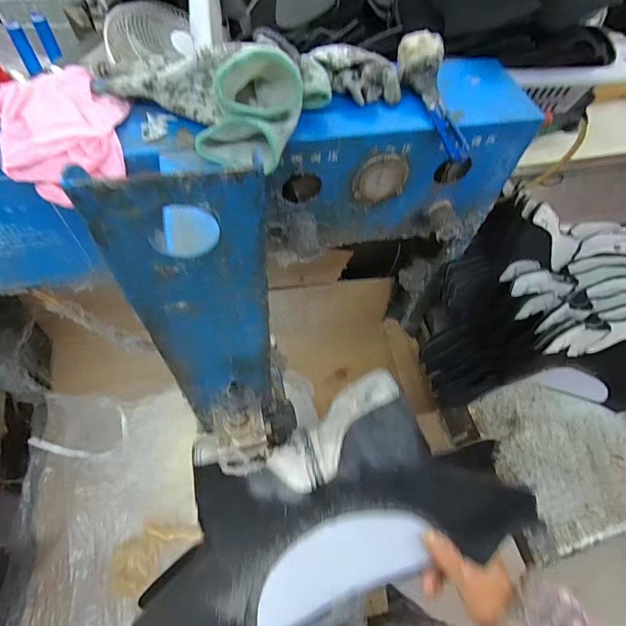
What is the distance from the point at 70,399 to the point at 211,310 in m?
0.589

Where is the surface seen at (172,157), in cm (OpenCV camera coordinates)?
(-11.4, -12.6, 32.4)

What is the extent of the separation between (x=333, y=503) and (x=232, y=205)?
14.25 inches

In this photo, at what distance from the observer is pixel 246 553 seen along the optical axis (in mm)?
371

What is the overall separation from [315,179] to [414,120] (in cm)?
10.7

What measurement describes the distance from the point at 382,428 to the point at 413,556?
4.84 inches

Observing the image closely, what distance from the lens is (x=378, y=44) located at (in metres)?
0.436

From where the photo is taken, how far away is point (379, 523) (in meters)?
0.397

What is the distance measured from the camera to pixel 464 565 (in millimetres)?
369

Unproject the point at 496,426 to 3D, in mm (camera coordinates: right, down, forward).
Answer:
(285, 175, 617)

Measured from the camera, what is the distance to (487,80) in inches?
16.49

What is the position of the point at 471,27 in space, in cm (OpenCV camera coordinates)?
(17.0, -30.6, 42.6)

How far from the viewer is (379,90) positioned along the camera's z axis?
0.365m

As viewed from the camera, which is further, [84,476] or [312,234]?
[84,476]

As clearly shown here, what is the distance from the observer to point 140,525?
1.886ft

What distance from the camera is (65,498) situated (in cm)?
57.8

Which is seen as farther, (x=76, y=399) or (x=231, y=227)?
(x=76, y=399)

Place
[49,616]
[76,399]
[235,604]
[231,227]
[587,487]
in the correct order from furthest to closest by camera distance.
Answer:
[76,399] > [587,487] > [49,616] > [235,604] > [231,227]

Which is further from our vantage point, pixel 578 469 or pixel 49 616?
pixel 578 469

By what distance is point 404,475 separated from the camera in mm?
398

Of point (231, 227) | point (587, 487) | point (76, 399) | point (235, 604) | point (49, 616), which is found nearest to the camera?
point (231, 227)

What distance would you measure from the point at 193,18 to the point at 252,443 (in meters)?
0.521

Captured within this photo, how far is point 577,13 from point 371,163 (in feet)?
0.904
